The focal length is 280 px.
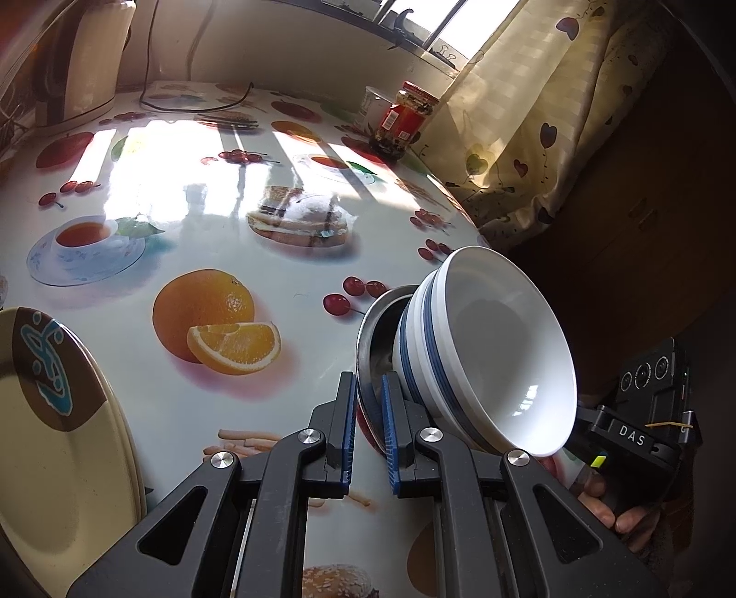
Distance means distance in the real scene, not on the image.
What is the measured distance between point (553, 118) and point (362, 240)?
1.906ft

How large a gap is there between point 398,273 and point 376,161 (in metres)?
0.237

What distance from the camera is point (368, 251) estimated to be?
0.817 ft

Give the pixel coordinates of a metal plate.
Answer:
(370, 322)

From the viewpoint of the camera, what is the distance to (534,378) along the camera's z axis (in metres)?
0.146

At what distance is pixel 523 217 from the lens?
0.583 metres

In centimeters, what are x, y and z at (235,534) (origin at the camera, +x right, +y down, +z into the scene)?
(-3.4, 5.8, 4.9)

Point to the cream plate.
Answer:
(60, 441)

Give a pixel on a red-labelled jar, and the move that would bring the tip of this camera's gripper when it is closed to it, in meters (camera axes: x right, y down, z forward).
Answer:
(405,119), offset (0.062, -0.326, 0.232)

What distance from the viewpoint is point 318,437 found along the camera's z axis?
0.250 ft

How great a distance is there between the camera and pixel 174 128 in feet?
0.729

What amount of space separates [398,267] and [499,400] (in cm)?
15.1

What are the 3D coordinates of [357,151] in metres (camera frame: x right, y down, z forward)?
(-0.013, -0.238, 0.382)

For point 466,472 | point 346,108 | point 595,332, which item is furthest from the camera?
point 595,332

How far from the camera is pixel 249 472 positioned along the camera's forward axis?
6.4 cm

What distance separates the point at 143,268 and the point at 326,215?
16.6cm

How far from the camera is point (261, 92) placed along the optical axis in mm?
394

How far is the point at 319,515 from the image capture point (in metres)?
0.114

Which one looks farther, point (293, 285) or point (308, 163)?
point (308, 163)

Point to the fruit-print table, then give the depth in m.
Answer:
(193, 239), 0.167 m

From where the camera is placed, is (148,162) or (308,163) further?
(308,163)
